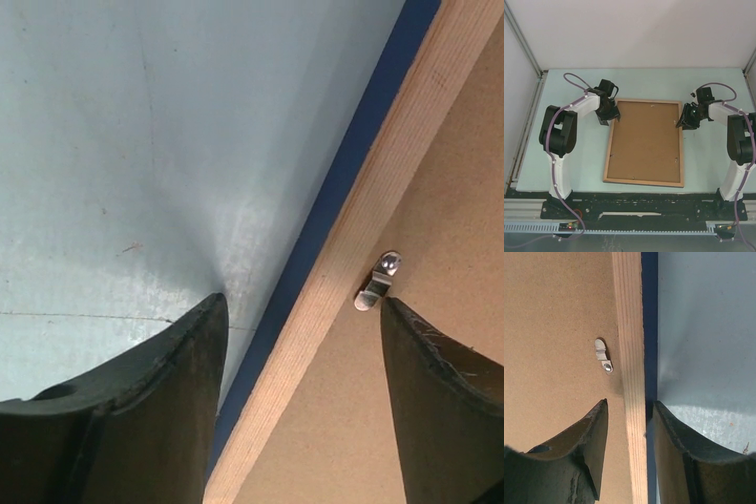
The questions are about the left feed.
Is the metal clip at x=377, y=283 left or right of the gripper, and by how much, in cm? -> 2.5 to the right
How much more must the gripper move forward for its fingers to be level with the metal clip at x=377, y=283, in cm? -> 0.9
